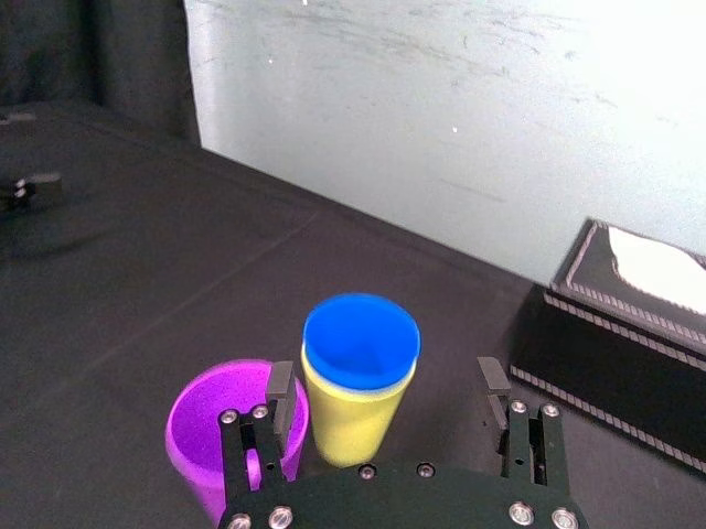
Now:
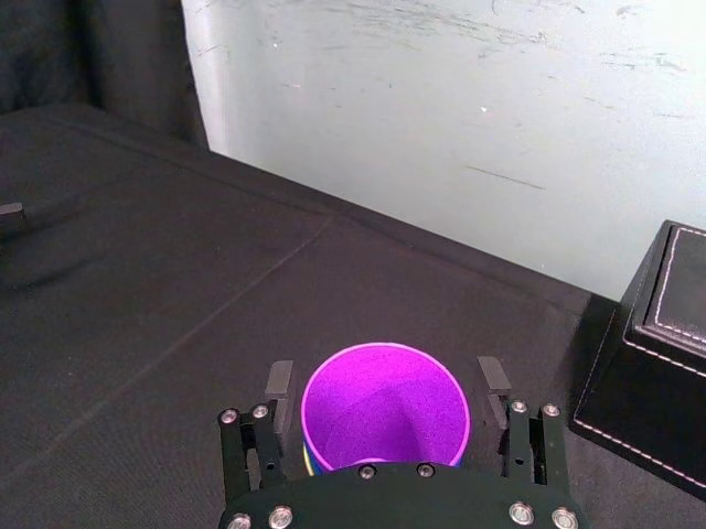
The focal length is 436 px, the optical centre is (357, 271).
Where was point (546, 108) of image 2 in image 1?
[507, 131]
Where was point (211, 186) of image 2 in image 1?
[210, 181]
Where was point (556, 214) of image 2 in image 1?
[515, 225]
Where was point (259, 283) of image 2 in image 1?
[255, 261]
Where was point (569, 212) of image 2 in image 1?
[526, 223]
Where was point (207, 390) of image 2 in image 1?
[212, 340]
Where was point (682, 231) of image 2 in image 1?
[598, 227]
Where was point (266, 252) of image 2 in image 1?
[261, 237]
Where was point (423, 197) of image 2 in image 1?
[398, 206]
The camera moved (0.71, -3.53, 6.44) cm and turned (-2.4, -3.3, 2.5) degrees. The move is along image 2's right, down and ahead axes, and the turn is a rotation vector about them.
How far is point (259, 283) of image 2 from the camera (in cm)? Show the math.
Same point in image 1: (255, 261)
Lens distortion: small
Corrected for the turn = (255, 261) rotated by (2.4, 3.3, -2.5) degrees = (280, 247)
Disparity in y = 247 − 283 = -36 px
Pixels from centre = 247 − 271 = -24 px
Depth = (focal length × move down − pixels from centre × move ahead) ÷ disparity = (436 × (-3.53) − (-24) × 6.44) ÷ (-36) = (-1539.08 − (-154.56)) ÷ (-36) = -1384.52 ÷ (-36) = 38.5 cm
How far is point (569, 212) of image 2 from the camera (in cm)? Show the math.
Same point in image 1: (526, 223)
Lens distortion: small
Corrected for the turn = (526, 223) rotated by (2.4, 3.3, -2.5) degrees = (554, 195)
Disparity in y = 195 − 212 = -17 px
Pixels from centre = 195 − 271 = -76 px
Depth = (focal length × move down − pixels from centre × move ahead) ÷ disparity = (436 × (-3.53) − (-76) × 6.44) ÷ (-17) = (-1539.08 − (-489.44)) ÷ (-17) = -1049.64 ÷ (-17) = 61.7 cm
